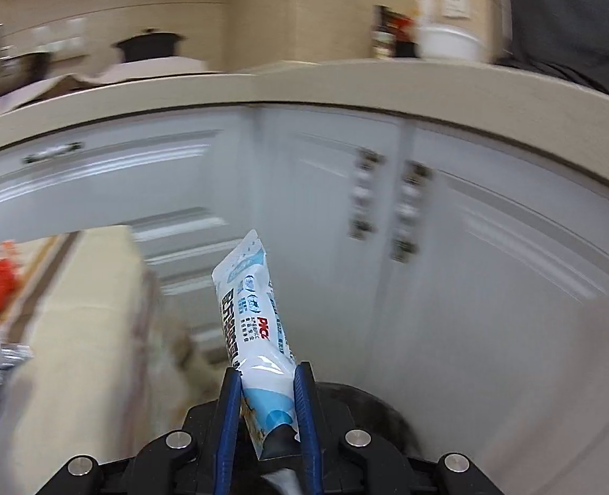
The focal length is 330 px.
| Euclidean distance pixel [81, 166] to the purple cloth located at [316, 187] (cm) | No purple cloth in this image. |
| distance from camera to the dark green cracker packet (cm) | Not in the image. |
| pixel of the blue-and-white sachet packet | [255, 322] |
| black-lined trash bin pixel | [374, 418] |
